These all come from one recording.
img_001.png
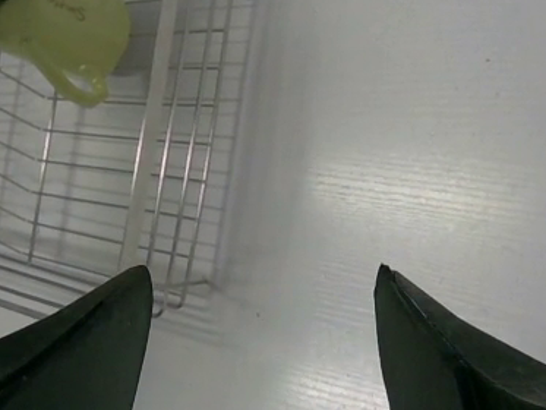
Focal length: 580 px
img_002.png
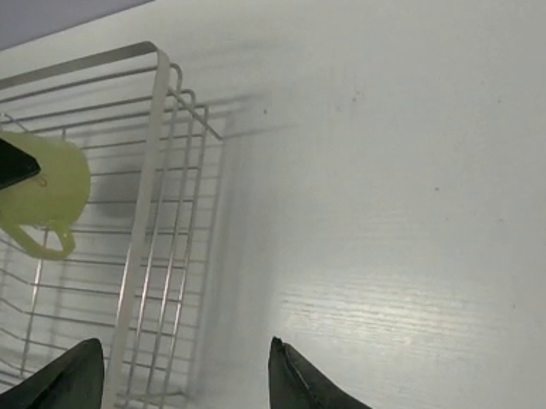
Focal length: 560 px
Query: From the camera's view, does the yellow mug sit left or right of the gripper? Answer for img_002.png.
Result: left
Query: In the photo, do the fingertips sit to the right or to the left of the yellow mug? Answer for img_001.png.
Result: right
